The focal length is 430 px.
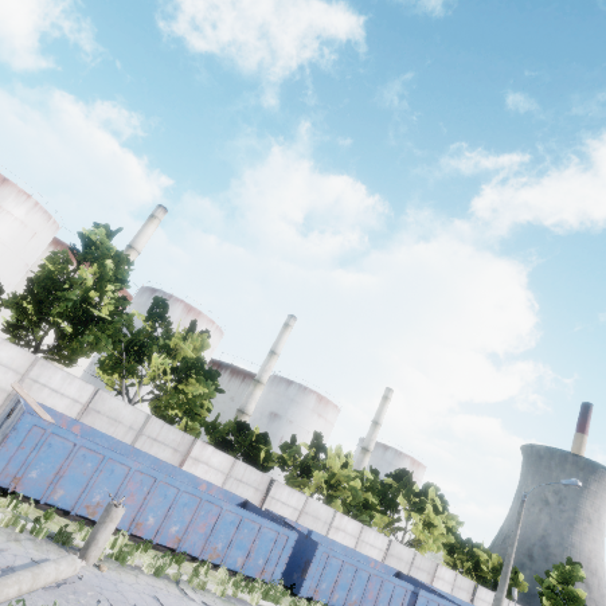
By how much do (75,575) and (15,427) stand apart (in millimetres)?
4825

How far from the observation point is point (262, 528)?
17005 millimetres

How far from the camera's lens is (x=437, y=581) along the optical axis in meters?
34.1

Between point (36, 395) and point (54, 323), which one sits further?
point (54, 323)

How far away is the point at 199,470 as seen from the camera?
74.9ft

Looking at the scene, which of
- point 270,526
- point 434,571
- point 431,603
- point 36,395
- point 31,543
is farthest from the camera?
point 434,571

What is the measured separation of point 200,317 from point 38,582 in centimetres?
4739

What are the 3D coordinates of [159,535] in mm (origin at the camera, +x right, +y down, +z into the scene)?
(-4951, 7968, 14565)

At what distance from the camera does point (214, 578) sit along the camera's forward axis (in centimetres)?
1502

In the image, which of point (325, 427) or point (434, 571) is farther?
point (325, 427)

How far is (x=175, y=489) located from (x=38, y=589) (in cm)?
690

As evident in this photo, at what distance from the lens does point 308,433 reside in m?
64.0

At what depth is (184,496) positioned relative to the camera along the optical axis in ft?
49.9

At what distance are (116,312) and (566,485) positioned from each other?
1003 inches

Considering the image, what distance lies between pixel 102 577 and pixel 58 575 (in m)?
2.07

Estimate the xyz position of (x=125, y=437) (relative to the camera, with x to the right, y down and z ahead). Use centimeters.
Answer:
(-865, 655, 2057)

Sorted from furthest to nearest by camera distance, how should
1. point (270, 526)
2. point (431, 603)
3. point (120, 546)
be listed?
point (431, 603)
point (270, 526)
point (120, 546)

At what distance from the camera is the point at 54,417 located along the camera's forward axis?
16522 millimetres

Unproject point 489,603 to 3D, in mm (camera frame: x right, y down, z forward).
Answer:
(15983, 26000, 37871)

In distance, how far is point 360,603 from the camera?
19.9m

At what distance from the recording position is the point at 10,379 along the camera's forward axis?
17.9m

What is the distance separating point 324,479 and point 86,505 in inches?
816

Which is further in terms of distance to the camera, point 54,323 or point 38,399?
point 54,323
